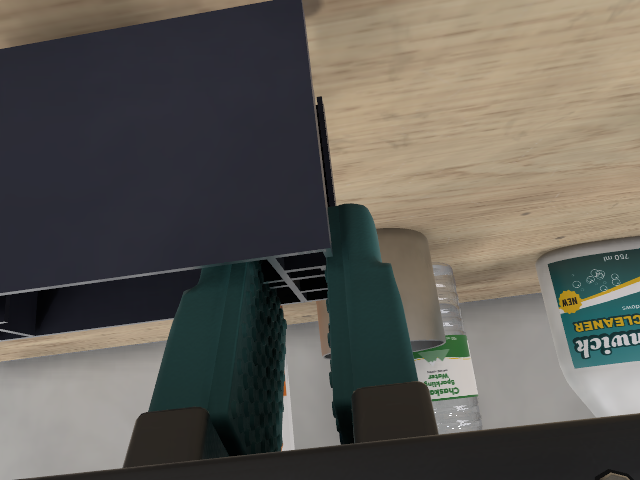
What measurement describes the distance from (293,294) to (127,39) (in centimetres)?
7.5

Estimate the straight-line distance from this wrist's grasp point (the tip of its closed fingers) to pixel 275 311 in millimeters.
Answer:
12

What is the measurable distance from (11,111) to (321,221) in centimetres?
7.6

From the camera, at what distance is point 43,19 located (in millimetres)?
145

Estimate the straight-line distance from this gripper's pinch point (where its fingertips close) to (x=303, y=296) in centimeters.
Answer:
0.8

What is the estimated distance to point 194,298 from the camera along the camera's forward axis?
101mm

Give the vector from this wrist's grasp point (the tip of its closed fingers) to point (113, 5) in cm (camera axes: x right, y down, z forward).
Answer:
(-5.3, -7.3, 1.2)

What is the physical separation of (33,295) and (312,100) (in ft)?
0.332

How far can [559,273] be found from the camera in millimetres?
434

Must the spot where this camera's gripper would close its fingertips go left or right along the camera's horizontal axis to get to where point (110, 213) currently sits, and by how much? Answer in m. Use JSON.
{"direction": "left", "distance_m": 0.039}

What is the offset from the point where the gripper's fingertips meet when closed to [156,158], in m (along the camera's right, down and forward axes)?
(-0.030, -0.025, -0.022)

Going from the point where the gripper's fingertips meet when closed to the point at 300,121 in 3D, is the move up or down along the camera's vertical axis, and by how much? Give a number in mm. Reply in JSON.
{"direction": "up", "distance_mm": 32}

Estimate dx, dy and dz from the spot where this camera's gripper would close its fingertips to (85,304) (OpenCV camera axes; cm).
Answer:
(-6.3, 1.0, 1.8)

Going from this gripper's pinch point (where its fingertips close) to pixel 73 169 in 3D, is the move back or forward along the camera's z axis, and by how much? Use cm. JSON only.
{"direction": "back", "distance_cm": 2.1}

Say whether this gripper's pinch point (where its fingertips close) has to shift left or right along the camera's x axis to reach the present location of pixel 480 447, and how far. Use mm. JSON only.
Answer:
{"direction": "right", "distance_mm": 23}

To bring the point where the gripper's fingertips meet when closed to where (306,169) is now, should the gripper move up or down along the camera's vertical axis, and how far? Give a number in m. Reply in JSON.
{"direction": "up", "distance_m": 0.022}

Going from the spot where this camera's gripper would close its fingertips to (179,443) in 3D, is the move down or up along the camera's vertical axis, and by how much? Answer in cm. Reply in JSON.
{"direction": "down", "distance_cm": 2.1}

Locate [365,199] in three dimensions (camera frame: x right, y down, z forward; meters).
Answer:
(0.026, -0.023, 0.296)

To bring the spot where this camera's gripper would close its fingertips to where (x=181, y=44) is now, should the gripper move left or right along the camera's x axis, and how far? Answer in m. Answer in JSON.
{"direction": "left", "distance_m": 0.027}

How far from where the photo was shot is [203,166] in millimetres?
107
